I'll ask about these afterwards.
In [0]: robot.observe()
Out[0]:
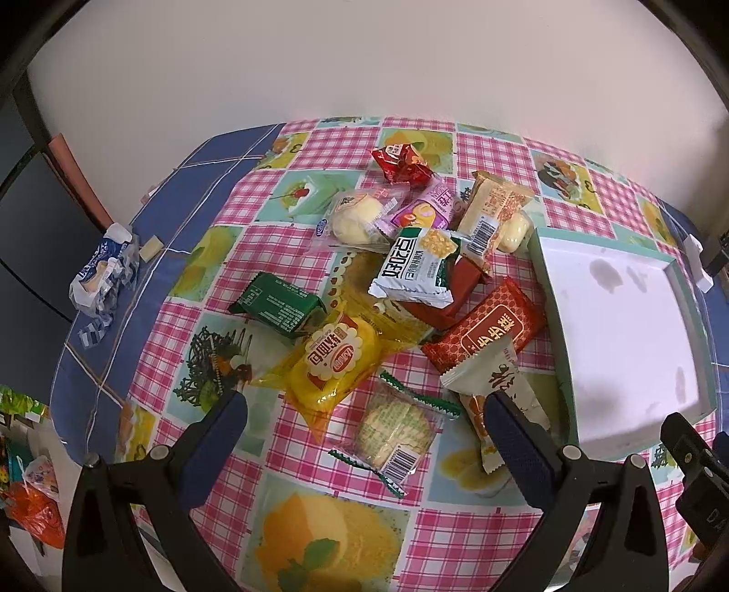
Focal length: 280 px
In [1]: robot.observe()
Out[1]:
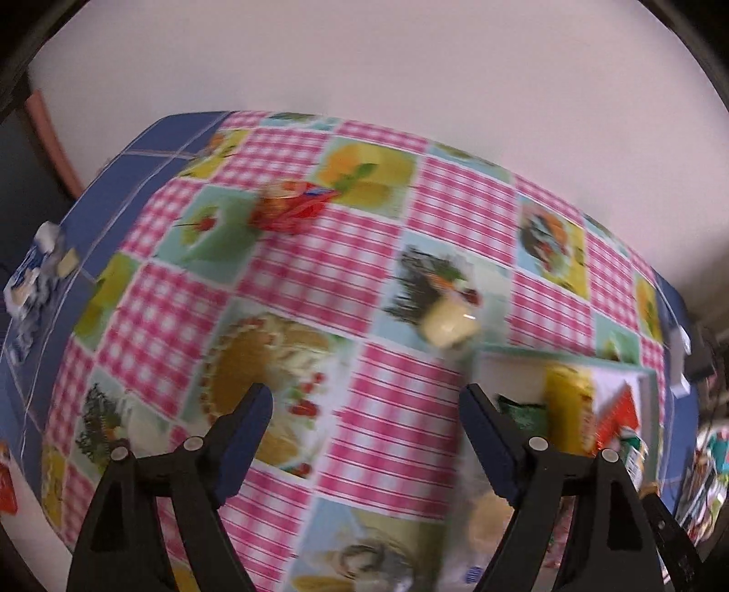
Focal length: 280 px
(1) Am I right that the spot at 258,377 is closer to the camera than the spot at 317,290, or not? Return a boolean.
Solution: true
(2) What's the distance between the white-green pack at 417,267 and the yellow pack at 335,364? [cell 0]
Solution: 0.094 m
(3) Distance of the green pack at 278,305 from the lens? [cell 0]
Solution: 0.233 m
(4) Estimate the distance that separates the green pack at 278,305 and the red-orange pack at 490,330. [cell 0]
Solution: 0.182 m
